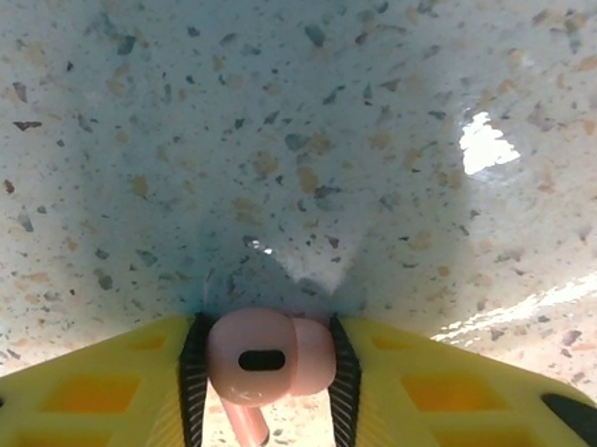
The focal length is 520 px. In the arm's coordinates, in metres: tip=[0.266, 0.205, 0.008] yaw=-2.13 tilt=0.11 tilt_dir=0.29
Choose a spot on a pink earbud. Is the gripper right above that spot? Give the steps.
Pink earbud: pixel (268, 356)
Where the gripper would land: (267, 341)
Error right in the image: about 0.001 m
Error up in the image: about 0.004 m
Image right, in the arm's axes = (cos(yaw), sin(yaw)) = (cos(-2.13), sin(-2.13)) = (-0.531, -0.848)
Image up, in the arm's axes = (-sin(yaw), cos(yaw)) = (0.848, -0.531)
Move = error right * image right + error up * image up = 0.001 * (-0.531, -0.848) + 0.004 * (0.848, -0.531) = (0.003, -0.003) m
New position = tip + move = (0.266, 0.205) + (0.003, -0.003) = (0.269, 0.202) m
Length of the move = sqrt(0.003^2 + (-0.003)^2) = 0.004 m
Lined up (within 0.02 m)? 0.004 < 0.02, so yes
